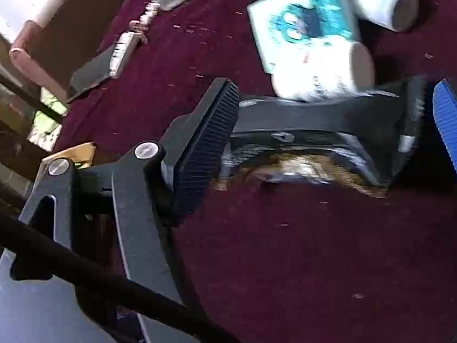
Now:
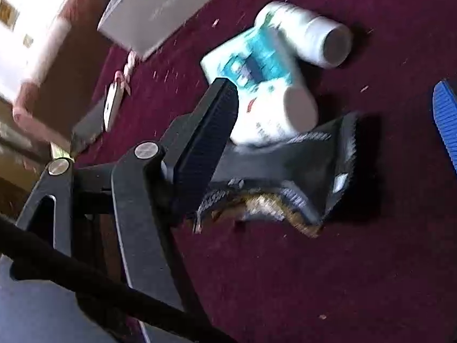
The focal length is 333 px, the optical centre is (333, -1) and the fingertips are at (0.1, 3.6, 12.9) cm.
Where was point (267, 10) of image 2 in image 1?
out of view
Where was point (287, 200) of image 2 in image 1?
[343, 159]
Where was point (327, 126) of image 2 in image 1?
[392, 85]
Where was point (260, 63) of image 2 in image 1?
[321, 16]
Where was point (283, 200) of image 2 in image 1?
[336, 159]
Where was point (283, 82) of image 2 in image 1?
[343, 39]
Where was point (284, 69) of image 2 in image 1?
[346, 26]
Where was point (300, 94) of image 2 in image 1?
[362, 52]
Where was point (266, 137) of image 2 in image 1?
[321, 92]
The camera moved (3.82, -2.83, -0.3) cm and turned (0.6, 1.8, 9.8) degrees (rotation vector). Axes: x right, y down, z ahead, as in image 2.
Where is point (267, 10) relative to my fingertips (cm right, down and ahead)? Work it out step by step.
Same point in image 1: out of view, so can't triangulate
Depth by eye ≈ 25.9 cm
Right of the camera = (x - centre x) · depth / focal length = (267 - 333) · 25.9 / 333 = -5.1 cm
Down from the camera = (y - centre y) · depth / focal length = (10 - (-1)) · 25.9 / 333 = 0.9 cm
Offset = (right, down, depth) - fingertips = (-5.1, 0.9, 25.9) - (0.1, 3.6, 12.9) = (-5.2, -2.7, 13.0) cm
Is that point where the fingertips would close? no
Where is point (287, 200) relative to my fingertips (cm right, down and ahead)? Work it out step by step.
Same point in image 1: (343, 159)
Lens distortion: too large to triangulate
Depth by eye ≈ 15.3 cm
Right of the camera ≈ -2.4 cm
Down from the camera ≈ 10.7 cm
Offset = (right, down, depth) - fingertips = (-2.4, 10.7, 15.3) - (0.1, 3.6, 12.9) = (-2.5, 7.1, 2.4) cm
Is that point where the fingertips would close? no
